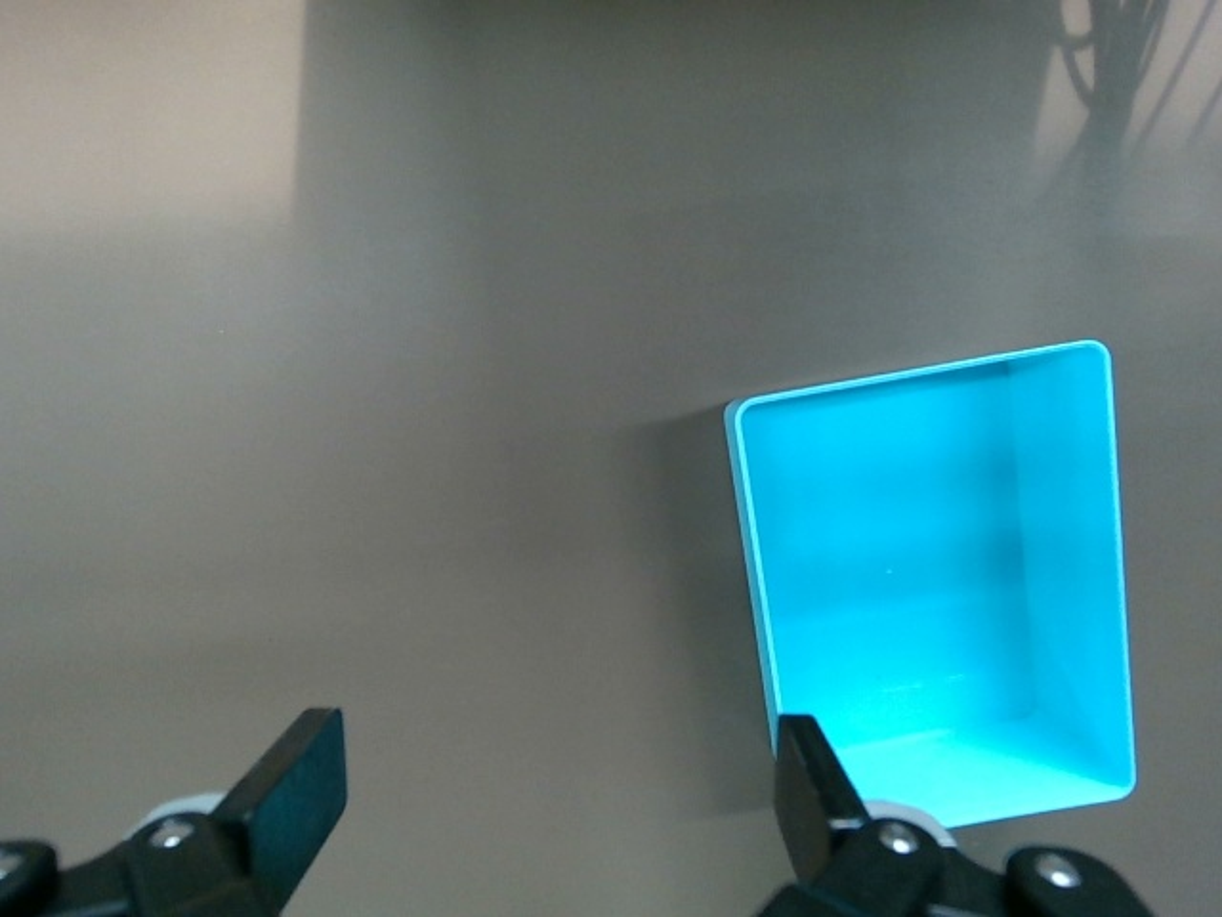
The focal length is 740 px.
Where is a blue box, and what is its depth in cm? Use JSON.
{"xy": [930, 511], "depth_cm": 55.5}
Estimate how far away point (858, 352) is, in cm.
53.6
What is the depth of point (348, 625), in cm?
55.1
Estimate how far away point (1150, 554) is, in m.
0.56
